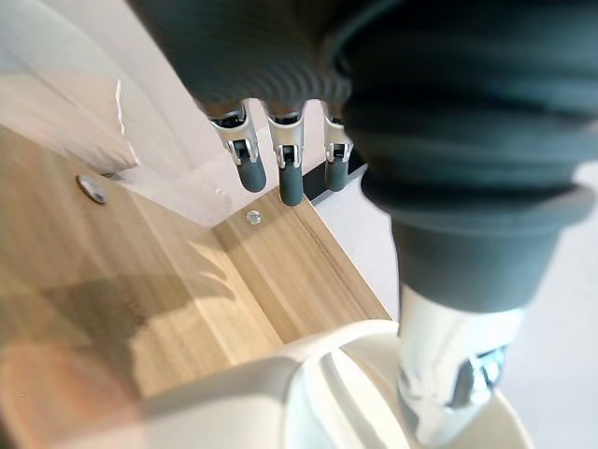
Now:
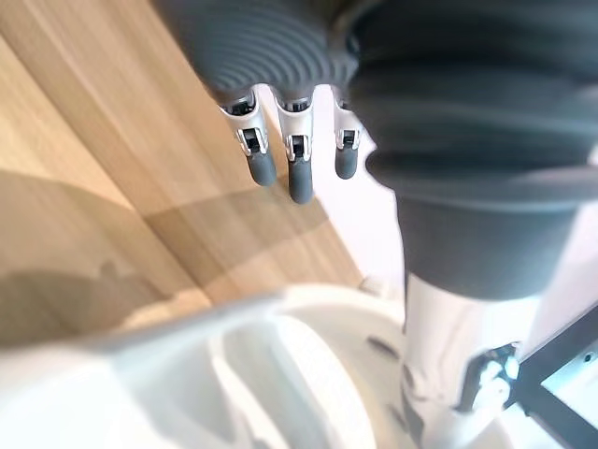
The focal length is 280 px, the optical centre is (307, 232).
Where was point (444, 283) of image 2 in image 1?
on the gripper
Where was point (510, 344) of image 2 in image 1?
on the gripper
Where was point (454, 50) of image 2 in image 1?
on the gripper
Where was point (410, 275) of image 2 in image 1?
on the gripper
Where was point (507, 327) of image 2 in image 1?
on the gripper
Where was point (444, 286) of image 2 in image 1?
on the gripper
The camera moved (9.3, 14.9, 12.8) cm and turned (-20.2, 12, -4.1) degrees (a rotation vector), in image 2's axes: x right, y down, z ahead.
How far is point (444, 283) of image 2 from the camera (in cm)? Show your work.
In image 1: it moves with the camera, so can't triangulate
Depth ≈ 6.3 cm
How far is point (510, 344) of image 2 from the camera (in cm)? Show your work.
In image 1: it moves with the camera, so can't triangulate
Depth ≈ 6.7 cm
